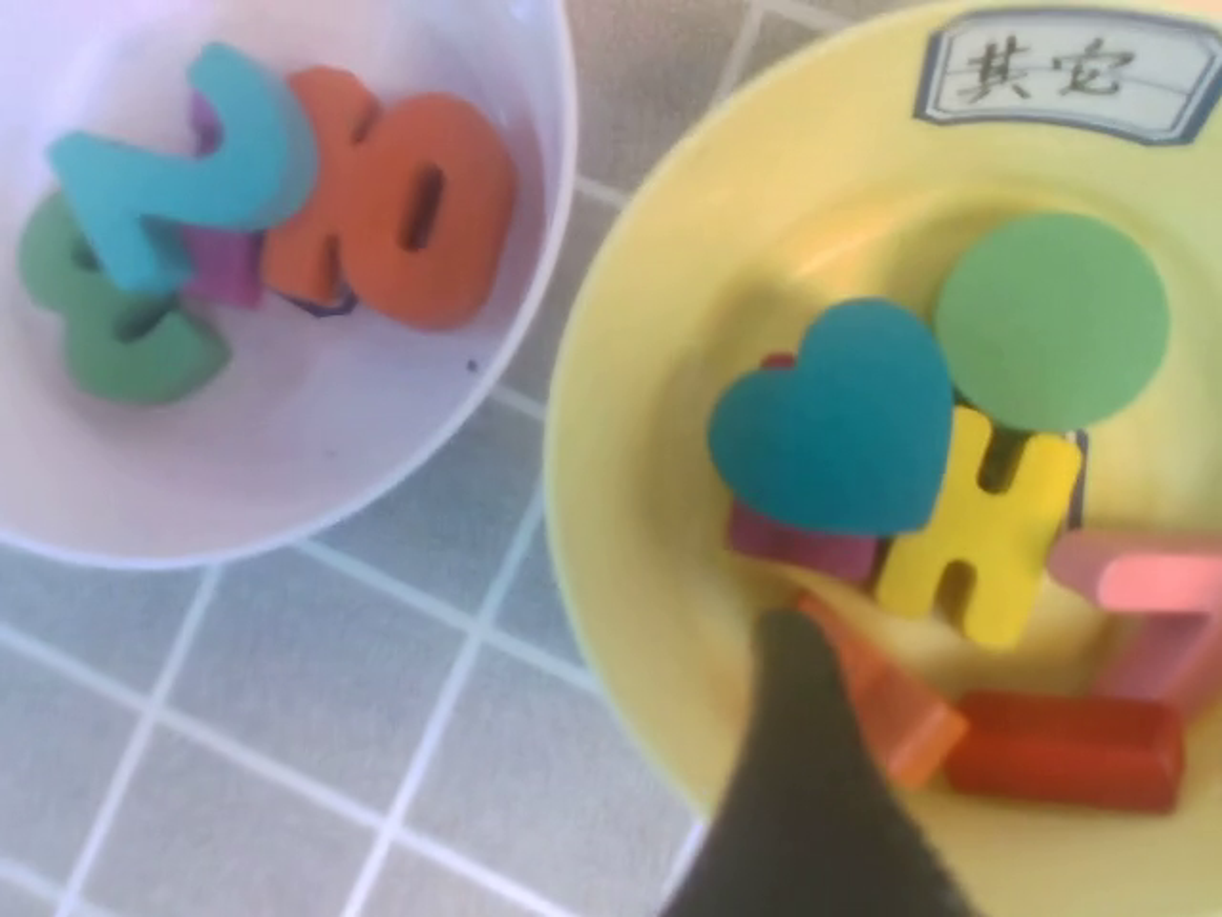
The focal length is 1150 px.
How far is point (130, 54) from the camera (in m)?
0.21
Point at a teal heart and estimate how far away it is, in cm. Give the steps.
Location: (842, 421)
Edges: (717, 405), (949, 425)
Span in the image = sqrt((949 - 717)**2 + (425 - 405)**2) = 233 px
True span ~ 3.3 cm
Depth = focal length * true span / span in the image = 1150 * 3.3 / 233 = 16.3 cm
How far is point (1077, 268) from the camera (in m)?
0.17
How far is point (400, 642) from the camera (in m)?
0.20
